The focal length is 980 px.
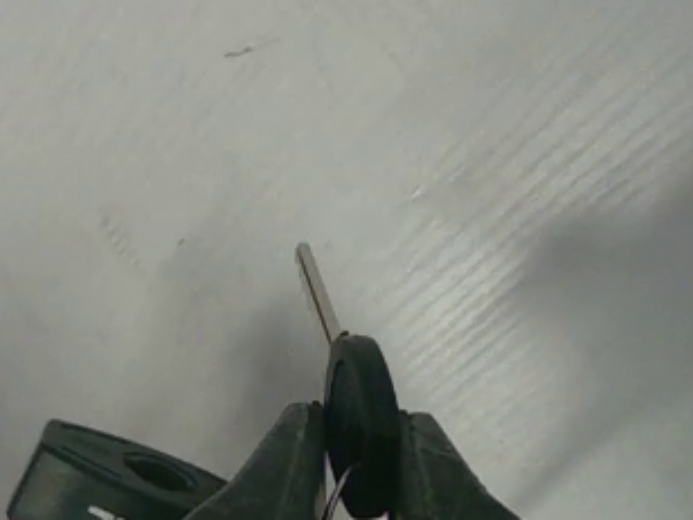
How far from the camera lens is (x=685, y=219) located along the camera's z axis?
0.599 ft

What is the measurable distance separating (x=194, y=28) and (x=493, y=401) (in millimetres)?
104

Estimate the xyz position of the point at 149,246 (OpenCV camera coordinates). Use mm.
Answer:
(-46, -3, 233)

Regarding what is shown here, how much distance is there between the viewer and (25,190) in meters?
0.245

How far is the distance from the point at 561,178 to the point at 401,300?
1.68 inches

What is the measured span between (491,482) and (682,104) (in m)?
0.087

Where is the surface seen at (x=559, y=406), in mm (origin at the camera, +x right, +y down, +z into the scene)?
(44, 30, 198)

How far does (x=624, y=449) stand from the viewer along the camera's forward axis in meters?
0.194

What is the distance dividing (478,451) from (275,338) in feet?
0.172

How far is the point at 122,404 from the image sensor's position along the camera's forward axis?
0.243 meters

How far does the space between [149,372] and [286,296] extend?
0.044 metres

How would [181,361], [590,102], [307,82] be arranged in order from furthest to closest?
[181,361], [307,82], [590,102]

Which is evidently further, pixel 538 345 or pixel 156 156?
pixel 156 156

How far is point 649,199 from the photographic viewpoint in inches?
7.27

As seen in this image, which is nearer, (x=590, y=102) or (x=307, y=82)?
(x=590, y=102)

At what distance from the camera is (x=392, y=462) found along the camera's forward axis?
0.129m

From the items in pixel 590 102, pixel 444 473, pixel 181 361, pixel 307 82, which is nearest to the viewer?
pixel 444 473

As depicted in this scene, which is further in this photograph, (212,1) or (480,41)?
(212,1)

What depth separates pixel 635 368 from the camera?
19.0 centimetres

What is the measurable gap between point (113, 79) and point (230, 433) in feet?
0.285

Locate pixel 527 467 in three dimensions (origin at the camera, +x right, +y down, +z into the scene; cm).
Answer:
(3.8, 4.4, 20.2)

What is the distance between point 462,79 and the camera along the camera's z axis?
196 millimetres

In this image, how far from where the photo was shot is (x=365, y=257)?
0.691ft
